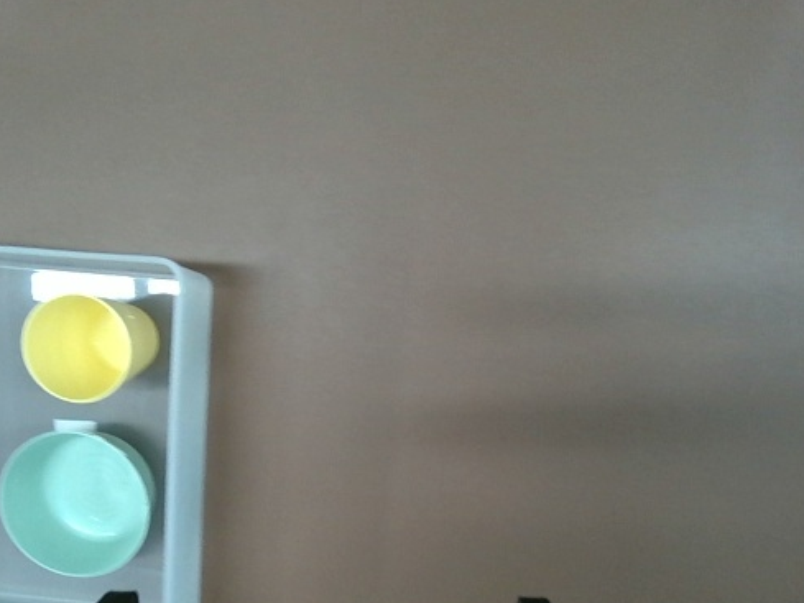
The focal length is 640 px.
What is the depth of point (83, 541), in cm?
54.2
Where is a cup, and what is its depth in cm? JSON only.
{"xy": [86, 344], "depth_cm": 49.8}
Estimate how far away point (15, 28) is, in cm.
48.9
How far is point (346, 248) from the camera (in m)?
0.504
